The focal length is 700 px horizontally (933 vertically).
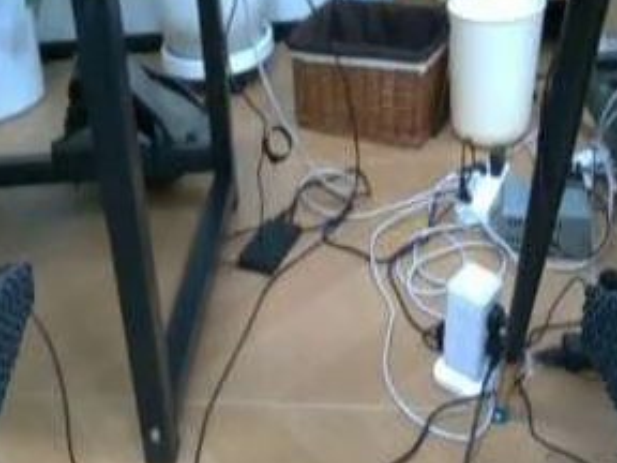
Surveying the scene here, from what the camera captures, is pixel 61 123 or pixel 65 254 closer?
pixel 65 254

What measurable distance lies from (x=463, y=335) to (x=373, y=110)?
0.82 meters

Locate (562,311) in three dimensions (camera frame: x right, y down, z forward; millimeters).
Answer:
(483, 117, 1368)

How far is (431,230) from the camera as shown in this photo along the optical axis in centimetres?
160.7

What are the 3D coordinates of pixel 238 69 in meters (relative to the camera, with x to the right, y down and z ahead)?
(-0.226, -0.386, 2.246)

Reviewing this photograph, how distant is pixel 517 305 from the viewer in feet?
3.54

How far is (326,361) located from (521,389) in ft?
1.13

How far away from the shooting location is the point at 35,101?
2.36 m

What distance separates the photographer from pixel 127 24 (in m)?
2.60

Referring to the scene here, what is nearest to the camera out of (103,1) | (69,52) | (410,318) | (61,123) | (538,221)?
(103,1)

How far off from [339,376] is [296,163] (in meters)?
0.69

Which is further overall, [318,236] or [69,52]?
[69,52]

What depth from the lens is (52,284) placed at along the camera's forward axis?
1.56 meters

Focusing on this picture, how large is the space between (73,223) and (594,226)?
1.23 metres

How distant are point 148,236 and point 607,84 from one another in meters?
1.22

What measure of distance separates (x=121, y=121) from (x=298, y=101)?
3.679 feet

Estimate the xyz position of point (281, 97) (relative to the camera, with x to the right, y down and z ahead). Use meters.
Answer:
(-0.088, -0.314, 2.223)

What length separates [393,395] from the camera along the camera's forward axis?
1.23m

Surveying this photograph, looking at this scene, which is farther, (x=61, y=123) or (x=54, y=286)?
(x=61, y=123)

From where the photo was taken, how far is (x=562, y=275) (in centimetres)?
144.6

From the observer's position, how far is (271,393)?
1.26 meters

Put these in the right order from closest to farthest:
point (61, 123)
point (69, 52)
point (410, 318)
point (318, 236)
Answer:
1. point (410, 318)
2. point (318, 236)
3. point (61, 123)
4. point (69, 52)

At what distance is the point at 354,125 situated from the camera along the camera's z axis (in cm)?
197.5
